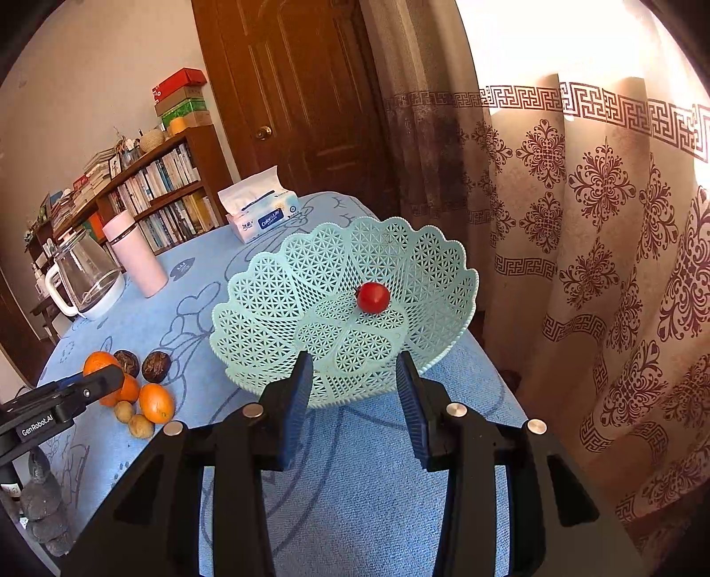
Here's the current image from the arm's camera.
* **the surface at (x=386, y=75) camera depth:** 0.717 m.
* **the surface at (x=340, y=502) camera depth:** 0.124 m.
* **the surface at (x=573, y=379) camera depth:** 0.431 m.
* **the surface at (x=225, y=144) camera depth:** 1.120 m.
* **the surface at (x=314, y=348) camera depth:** 0.228 m.
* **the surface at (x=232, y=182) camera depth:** 1.229 m.
